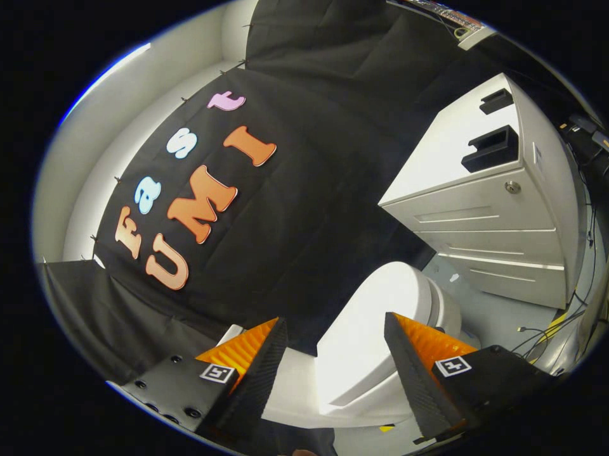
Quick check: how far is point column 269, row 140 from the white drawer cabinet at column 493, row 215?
approx. 42.8 inches

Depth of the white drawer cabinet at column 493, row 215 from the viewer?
approx. 7.7 inches

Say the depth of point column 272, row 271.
approx. 40.9 inches

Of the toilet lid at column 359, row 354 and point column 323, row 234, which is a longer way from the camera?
point column 323, row 234

